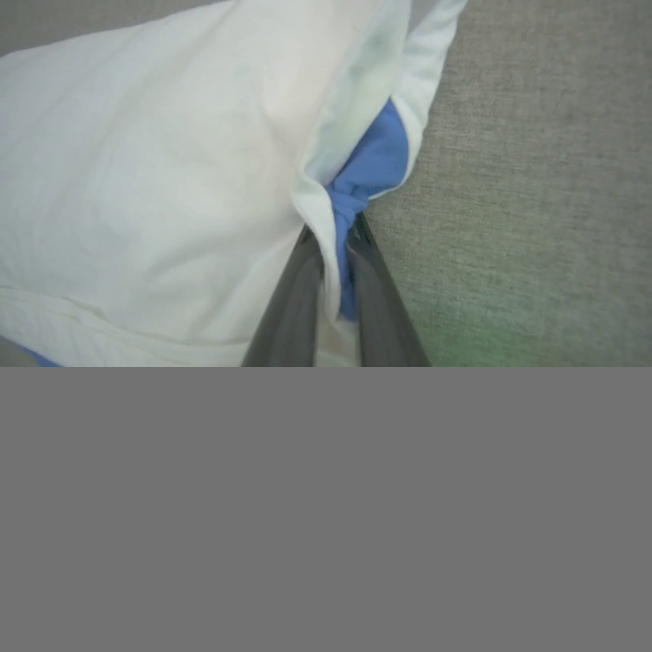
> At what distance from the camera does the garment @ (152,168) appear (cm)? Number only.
11.5
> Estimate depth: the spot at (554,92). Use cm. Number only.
8.3
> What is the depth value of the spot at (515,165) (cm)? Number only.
8.4
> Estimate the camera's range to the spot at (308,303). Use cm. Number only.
6.2
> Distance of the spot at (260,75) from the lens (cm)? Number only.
11.0
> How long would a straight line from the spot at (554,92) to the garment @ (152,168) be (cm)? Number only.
16.5
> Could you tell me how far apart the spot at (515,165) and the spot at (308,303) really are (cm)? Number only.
8.1
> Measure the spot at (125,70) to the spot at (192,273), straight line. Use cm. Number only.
11.6
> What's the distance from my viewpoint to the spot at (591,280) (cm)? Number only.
7.4
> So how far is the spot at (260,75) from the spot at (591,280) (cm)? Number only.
14.0
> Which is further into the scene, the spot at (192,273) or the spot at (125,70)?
spot at (125,70)
